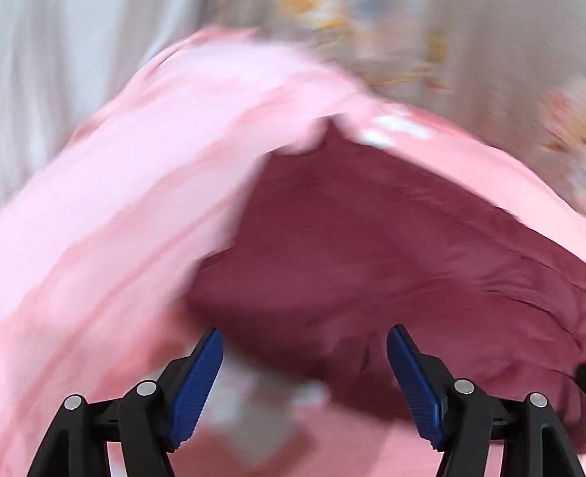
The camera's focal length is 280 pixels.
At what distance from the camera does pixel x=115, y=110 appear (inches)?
I'd estimate 14.5 inches.
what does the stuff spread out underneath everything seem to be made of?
it looks like soft fabric, like a bed sheet.
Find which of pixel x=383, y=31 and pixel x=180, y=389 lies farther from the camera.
Pixel x=383, y=31 is further away.
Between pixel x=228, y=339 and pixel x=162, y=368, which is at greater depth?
That would be pixel x=228, y=339.
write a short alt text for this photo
a gripper reaches toward a puffy item lying on a soft surface.
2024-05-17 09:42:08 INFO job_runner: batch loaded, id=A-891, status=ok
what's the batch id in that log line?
it's A-891
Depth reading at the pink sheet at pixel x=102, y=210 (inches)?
Maybe 9.8 inches.
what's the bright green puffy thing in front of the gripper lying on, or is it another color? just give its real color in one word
maroon
